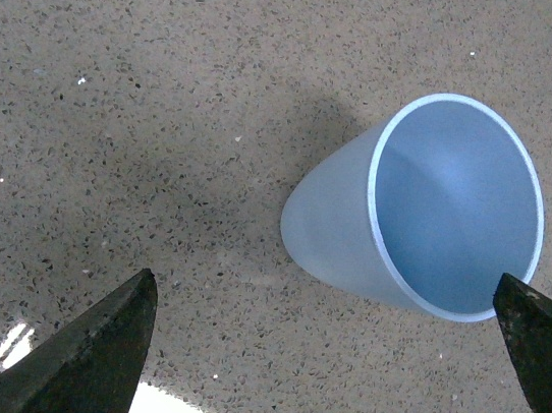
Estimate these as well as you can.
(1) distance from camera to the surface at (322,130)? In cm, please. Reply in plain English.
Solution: The depth of the surface at (322,130) is 23.8 centimeters.
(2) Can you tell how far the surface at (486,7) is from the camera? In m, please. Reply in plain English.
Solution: Relative to the camera, the surface at (486,7) sits at a depth of 0.314 meters.
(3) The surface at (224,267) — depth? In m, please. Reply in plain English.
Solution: Seen from the camera, the surface at (224,267) lies at a depth of 0.205 meters.
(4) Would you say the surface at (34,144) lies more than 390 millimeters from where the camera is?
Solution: no
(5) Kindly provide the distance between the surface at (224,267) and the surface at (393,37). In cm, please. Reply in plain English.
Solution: Going straight from the surface at (224,267) to the surface at (393,37) covers 19.0 centimeters.
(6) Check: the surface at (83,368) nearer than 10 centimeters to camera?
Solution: yes
